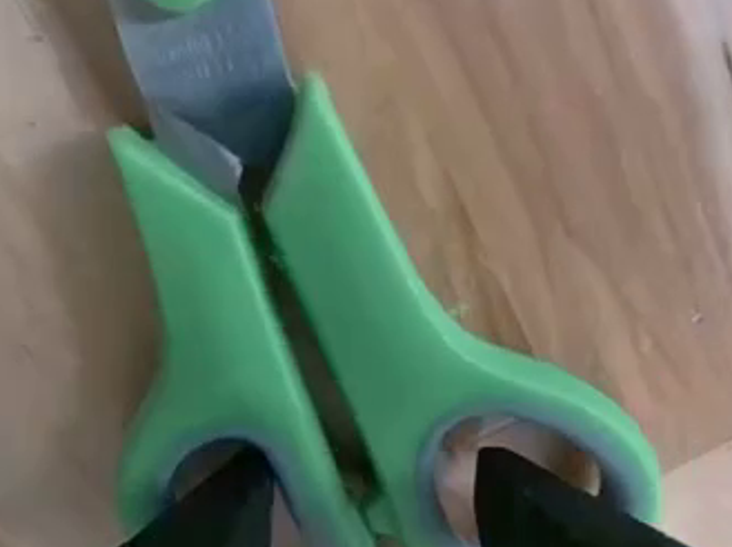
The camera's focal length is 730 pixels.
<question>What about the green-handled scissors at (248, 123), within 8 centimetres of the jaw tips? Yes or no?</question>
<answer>yes</answer>
